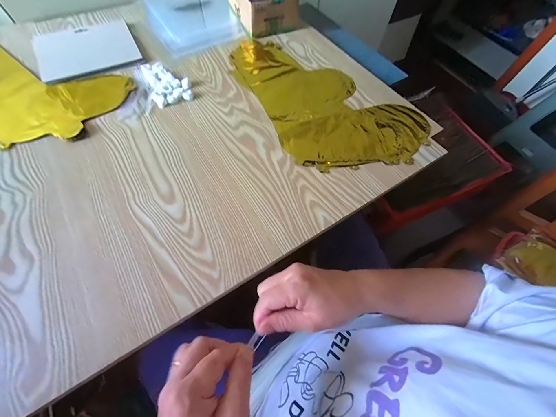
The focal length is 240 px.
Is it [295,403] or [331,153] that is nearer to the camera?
[295,403]

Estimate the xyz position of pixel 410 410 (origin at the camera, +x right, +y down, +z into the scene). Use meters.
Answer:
(0.110, 0.168, 0.202)

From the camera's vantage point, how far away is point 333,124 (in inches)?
18.24

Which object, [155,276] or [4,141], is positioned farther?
[4,141]

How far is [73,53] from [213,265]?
604 millimetres

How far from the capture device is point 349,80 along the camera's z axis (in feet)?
1.767

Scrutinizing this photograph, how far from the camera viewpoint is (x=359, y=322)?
324mm

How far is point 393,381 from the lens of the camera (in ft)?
0.741

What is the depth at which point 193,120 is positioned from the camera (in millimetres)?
466

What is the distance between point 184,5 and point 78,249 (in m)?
0.750

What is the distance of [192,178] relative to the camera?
404 mm

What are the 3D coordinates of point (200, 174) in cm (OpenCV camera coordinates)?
(-13.0, -5.7, 40.7)

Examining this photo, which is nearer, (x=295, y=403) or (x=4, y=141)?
(x=295, y=403)

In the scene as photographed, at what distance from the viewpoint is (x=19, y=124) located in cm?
44.1

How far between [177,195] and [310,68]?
416 mm

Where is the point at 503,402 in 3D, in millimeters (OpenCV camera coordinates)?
(163, 140, 176)

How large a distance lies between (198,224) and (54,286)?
7.70 inches

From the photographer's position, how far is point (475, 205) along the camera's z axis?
42.66 inches

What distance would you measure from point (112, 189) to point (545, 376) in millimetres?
528

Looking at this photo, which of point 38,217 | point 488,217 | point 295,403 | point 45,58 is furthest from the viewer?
point 488,217

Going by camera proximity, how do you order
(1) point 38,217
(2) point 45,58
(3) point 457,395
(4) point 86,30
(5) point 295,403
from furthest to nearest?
(4) point 86,30 > (2) point 45,58 > (1) point 38,217 > (5) point 295,403 > (3) point 457,395

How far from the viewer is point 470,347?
0.229 m

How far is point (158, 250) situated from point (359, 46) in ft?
2.293
